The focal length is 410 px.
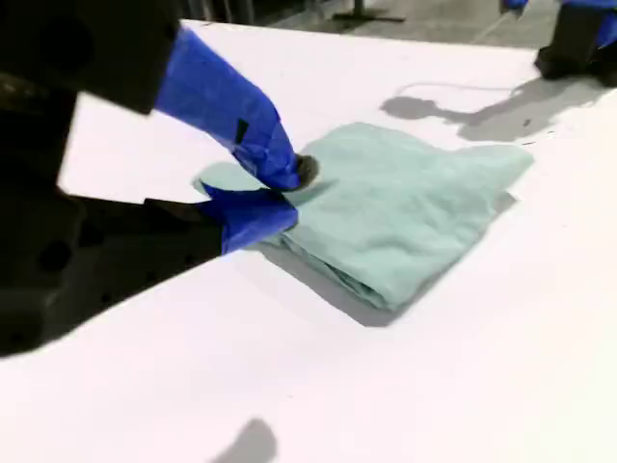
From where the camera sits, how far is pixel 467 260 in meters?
0.20

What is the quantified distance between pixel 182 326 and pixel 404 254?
0.11 meters

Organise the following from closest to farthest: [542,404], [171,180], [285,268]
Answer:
[542,404] → [285,268] → [171,180]

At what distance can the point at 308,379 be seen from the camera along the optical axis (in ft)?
0.54

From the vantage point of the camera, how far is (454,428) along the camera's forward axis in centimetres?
14.4

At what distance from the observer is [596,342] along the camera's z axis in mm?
166

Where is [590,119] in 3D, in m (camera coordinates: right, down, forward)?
(0.188, -0.082, 0.307)

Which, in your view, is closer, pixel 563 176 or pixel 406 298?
pixel 406 298

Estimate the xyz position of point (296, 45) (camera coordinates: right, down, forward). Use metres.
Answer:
(-0.042, -0.242, 0.521)

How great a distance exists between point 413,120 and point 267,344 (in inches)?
9.19

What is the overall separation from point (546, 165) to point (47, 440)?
29.1 centimetres

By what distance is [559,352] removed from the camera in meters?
0.16

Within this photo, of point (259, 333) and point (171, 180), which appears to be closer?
point (259, 333)

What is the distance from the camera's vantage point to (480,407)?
14.9cm

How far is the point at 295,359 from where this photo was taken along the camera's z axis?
6.70 inches

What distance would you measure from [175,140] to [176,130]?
19mm

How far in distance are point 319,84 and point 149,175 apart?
199 millimetres

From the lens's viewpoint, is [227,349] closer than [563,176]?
Yes

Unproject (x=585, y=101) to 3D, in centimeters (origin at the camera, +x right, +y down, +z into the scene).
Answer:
(19.7, -10.3, 32.8)

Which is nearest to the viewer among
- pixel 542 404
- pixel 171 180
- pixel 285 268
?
pixel 542 404

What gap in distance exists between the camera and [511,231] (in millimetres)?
219

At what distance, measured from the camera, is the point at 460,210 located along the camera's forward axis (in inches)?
7.98

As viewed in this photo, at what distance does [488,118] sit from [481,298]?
19.3 centimetres
